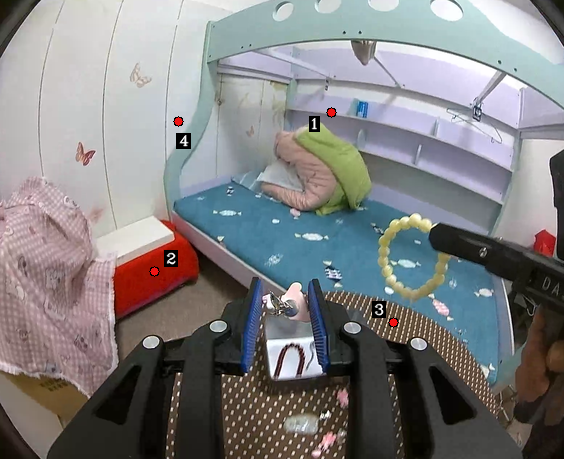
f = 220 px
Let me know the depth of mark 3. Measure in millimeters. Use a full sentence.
The camera sees mark 3 at a depth of 357 millimetres.
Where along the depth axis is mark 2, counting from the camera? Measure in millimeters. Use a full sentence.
The camera is separated from mark 2 by 1035 millimetres.
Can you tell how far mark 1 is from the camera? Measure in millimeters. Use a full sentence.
The distance between the lens and mark 1 is 1531 millimetres.
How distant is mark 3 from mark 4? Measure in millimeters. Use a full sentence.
The estimated distance from mark 3 to mark 4 is 1442 millimetres.
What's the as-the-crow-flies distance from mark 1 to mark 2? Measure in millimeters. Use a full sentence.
The Euclidean distance from mark 1 to mark 2 measures 1628 millimetres.
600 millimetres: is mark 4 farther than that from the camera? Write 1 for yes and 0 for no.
1
